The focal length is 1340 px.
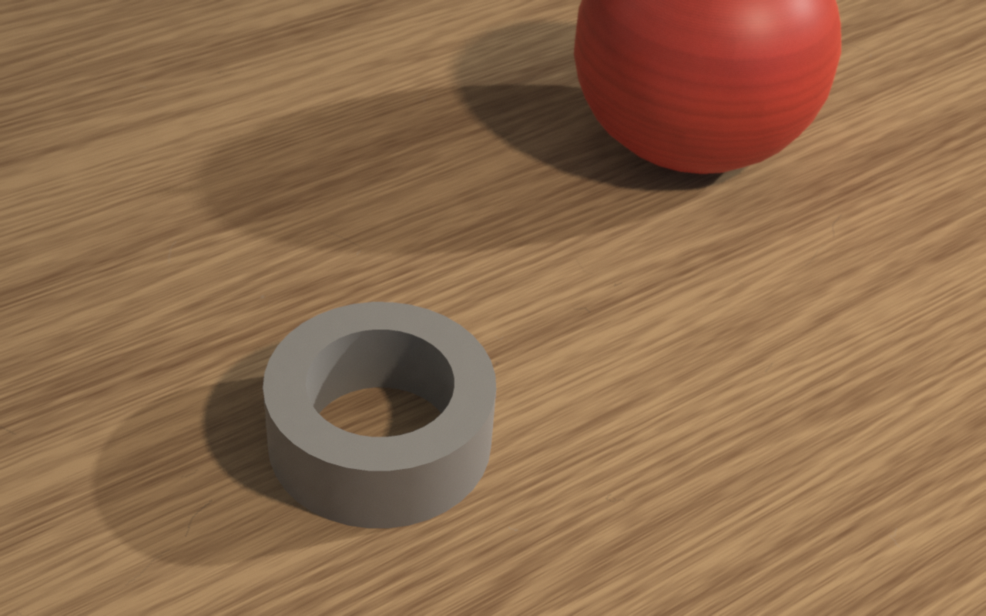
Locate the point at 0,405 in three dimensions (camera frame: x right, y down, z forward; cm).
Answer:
(-11.1, 2.2, 30.3)

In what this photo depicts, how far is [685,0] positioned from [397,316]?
0.110 metres

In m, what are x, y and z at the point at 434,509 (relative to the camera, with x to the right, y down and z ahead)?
(-0.013, 0.043, 0.285)

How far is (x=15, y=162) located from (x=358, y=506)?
0.157 metres

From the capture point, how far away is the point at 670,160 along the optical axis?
0.361 meters

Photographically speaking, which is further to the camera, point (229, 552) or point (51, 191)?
point (51, 191)

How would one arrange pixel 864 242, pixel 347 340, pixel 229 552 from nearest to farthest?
pixel 229 552
pixel 347 340
pixel 864 242

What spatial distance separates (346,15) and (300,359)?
17.5cm

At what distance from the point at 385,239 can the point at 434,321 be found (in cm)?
5.5

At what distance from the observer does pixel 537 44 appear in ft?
1.398

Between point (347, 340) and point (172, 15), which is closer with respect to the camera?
point (347, 340)

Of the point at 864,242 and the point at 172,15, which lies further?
the point at 172,15

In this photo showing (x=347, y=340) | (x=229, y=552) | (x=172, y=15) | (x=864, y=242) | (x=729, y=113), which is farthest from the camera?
(x=172, y=15)

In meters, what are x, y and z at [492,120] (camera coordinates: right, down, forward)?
(0.000, -0.055, 0.395)

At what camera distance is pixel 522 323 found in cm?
33.3

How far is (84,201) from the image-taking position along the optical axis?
356 millimetres

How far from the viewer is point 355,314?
30.4 centimetres

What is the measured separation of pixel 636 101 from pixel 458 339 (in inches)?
3.53

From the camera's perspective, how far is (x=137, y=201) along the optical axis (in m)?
0.358

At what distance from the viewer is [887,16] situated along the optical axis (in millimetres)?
452

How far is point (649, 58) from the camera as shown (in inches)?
13.40

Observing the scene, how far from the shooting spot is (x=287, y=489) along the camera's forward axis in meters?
0.289

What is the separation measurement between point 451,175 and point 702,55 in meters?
0.079
